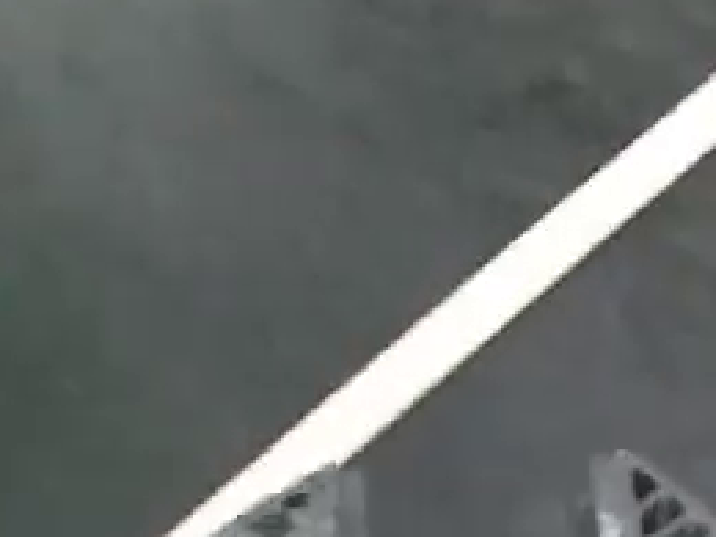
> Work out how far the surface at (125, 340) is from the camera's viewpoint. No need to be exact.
178 mm
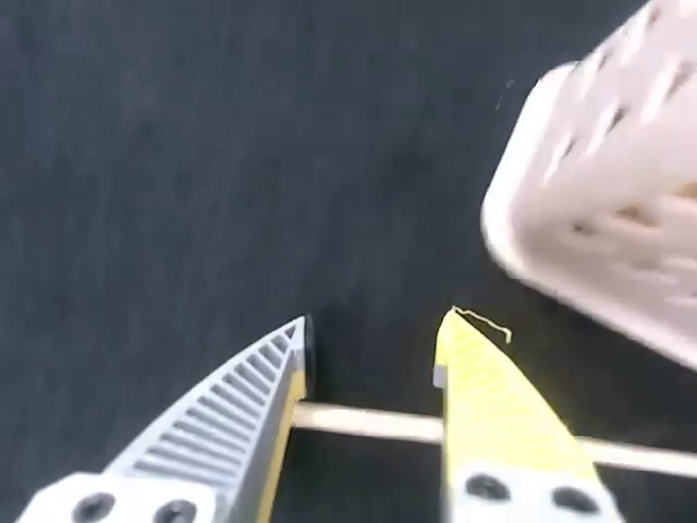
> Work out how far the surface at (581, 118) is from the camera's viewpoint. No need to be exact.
118 mm
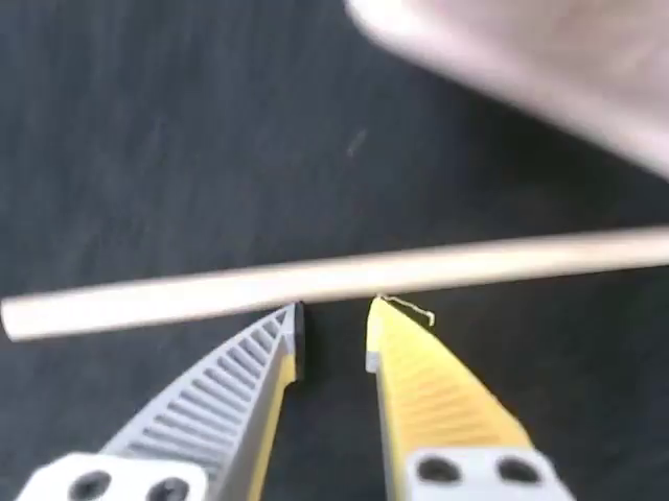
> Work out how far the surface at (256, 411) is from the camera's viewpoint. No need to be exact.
94 mm
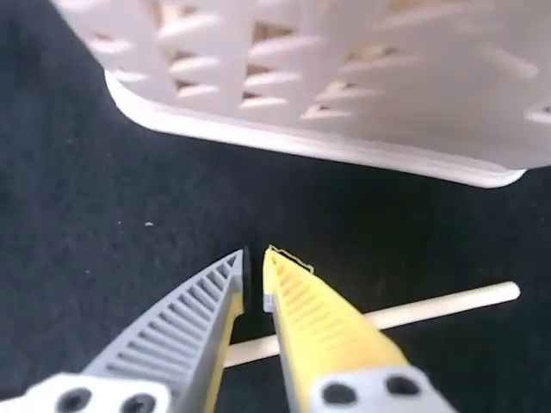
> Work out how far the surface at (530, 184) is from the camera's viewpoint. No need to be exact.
139 mm
